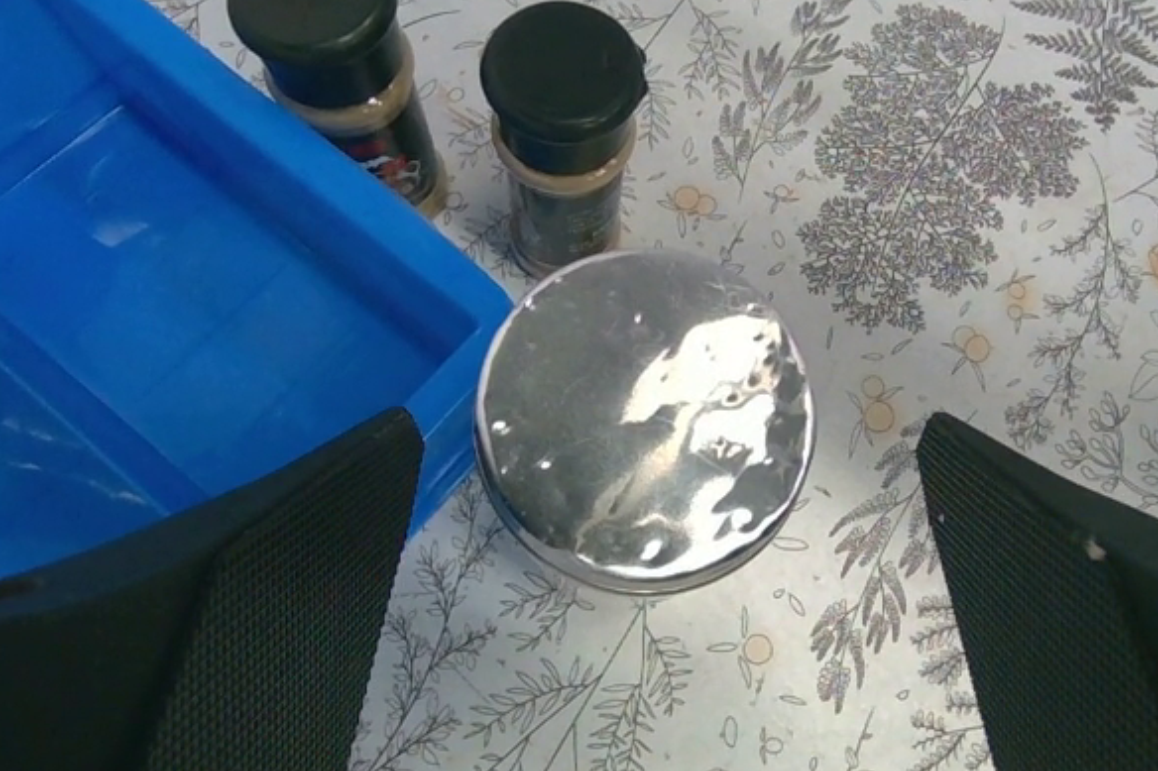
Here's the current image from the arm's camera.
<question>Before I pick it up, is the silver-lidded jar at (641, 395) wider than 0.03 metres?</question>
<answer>Yep</answer>
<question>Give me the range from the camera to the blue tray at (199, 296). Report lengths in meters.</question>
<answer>~0.285 metres</answer>
